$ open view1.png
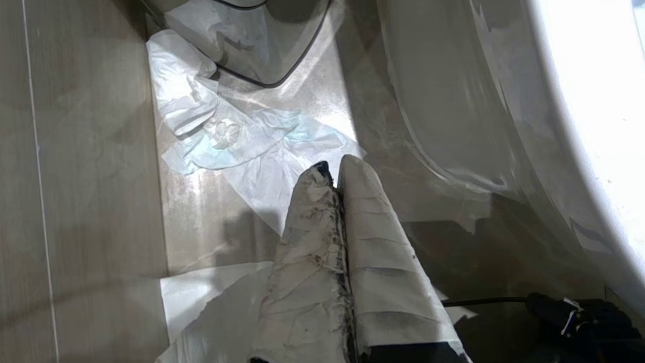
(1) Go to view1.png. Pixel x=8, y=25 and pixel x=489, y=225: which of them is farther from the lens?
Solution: pixel x=489, y=225
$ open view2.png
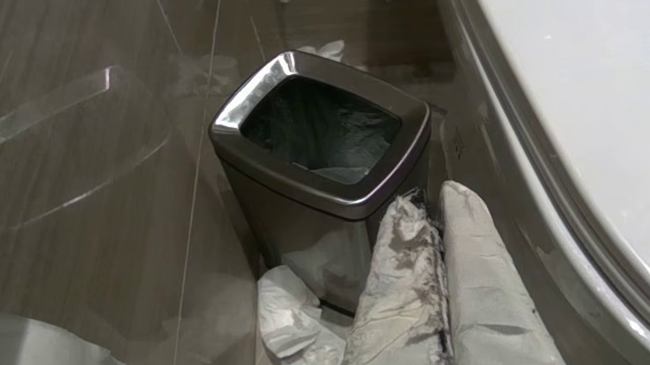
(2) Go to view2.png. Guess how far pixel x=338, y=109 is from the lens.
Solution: approximately 75.1 centimetres
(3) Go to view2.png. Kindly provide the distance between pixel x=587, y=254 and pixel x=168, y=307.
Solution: approximately 38.6 centimetres
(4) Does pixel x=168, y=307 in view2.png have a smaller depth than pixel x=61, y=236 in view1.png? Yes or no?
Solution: no
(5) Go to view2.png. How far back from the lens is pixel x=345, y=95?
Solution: approximately 72.8 centimetres
